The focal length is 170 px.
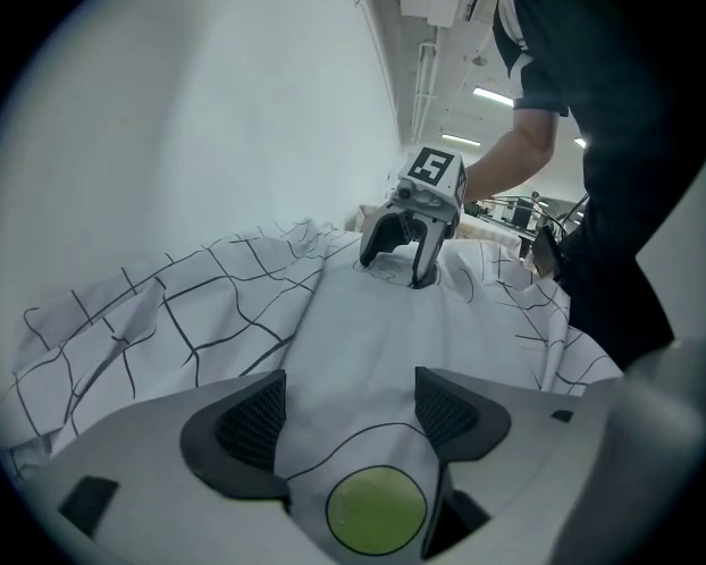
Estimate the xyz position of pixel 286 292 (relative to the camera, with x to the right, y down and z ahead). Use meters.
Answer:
(-0.076, 0.011, 0.187)

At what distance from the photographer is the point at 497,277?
8.89 inches

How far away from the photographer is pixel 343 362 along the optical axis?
120 mm

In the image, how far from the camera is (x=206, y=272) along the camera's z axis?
0.148 metres

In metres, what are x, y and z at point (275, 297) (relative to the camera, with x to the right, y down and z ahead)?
(-0.086, 0.017, 0.179)

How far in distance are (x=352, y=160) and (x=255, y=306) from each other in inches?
42.13

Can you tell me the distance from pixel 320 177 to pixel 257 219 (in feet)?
1.256

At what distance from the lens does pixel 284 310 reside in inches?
6.28

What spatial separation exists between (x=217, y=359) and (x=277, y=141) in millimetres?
506

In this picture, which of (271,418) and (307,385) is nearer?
(271,418)

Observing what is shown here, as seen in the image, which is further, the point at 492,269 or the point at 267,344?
the point at 492,269

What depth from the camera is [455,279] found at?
23.1cm

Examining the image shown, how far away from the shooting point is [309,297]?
0.610ft

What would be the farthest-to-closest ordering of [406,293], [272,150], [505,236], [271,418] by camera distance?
[505,236]
[272,150]
[406,293]
[271,418]

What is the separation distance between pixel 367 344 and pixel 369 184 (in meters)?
1.632

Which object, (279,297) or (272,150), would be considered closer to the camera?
(279,297)

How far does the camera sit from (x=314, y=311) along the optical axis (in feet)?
0.562

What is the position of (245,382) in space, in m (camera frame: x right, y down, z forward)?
(-0.048, 0.045, 0.063)

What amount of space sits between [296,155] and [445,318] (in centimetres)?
57.8

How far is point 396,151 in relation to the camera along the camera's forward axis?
3.086m

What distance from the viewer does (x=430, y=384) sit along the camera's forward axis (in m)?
0.074

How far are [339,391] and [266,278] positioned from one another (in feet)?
0.562

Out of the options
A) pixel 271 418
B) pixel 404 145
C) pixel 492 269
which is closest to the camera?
pixel 271 418
